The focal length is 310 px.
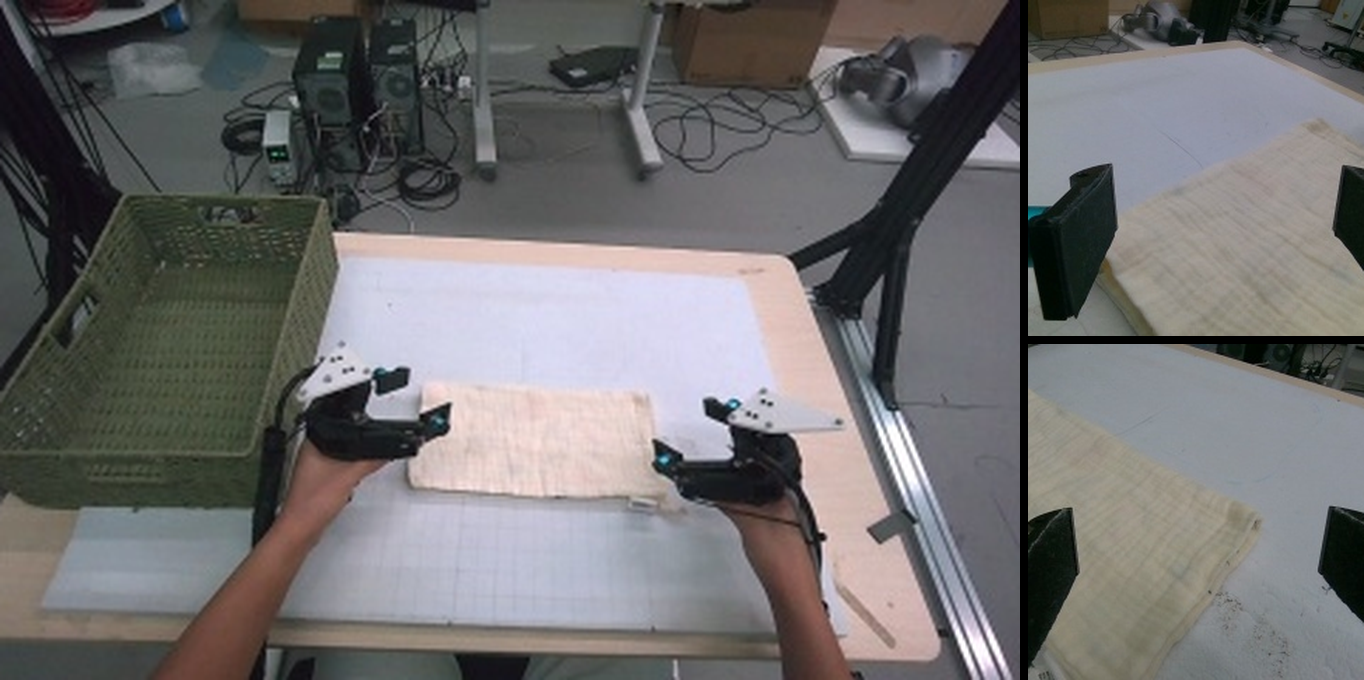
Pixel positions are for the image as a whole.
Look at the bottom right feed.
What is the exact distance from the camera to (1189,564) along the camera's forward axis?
0.620 feet

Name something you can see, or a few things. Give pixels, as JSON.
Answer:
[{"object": "cloth", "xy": [1051, 505]}]

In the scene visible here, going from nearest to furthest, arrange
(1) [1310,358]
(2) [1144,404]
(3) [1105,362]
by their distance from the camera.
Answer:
1. (2) [1144,404]
2. (3) [1105,362]
3. (1) [1310,358]

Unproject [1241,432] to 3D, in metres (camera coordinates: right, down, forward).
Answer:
(0.042, -0.075, 0.295)

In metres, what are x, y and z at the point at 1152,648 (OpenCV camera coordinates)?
(-0.023, 0.069, 0.152)

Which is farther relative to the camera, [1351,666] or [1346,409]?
[1346,409]

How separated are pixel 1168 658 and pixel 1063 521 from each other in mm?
95

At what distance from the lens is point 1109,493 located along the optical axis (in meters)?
0.23

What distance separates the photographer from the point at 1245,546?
0.20 metres

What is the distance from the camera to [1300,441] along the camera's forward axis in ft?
0.96

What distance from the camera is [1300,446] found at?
11.25 inches

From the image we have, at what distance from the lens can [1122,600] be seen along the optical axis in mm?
168

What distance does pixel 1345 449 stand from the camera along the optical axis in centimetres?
28.8

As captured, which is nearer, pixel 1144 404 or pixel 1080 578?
pixel 1080 578

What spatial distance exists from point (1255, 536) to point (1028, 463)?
0.19 metres

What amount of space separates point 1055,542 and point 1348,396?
40.1cm

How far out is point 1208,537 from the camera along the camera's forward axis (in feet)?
0.67

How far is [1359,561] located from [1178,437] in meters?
0.22
